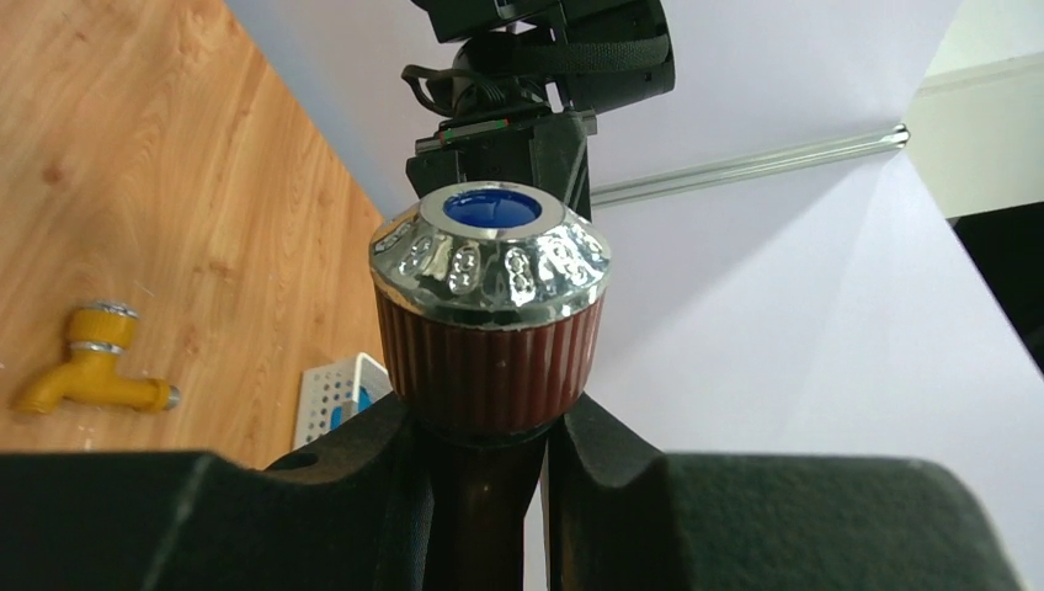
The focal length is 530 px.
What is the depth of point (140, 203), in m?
0.46
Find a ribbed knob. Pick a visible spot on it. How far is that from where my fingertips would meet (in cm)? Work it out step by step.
Where the fingertips would meet: pixel (495, 362), depth ≈ 14.9 cm
Ribbed knob: pixel (488, 261), depth ≈ 7.2 cm
Forward = object depth - fingertip depth = 7.2 - 14.9 = -7.7 cm
Right of the fingertips ≈ 0.2 cm
Down from the fingertips ≈ -2.4 cm
Distance = sqrt(forward^2 + right^2 + down^2) = sqrt((-7.7)^2 + 0.2^2 + (-2.4)^2) = 8.1 cm
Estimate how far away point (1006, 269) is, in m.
2.14
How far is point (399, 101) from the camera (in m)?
0.81
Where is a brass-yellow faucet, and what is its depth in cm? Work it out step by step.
Location: (85, 381)
Edges: (95, 302), (96, 403)
Size in pixels = sqrt((96 - 95)^2 + (403 - 302)^2) = 101 px
Actual size ≈ 7.1 cm
Distance from the camera = focal length * actual size / size in pixels = 530 * 7.1 / 101 = 37.3 cm
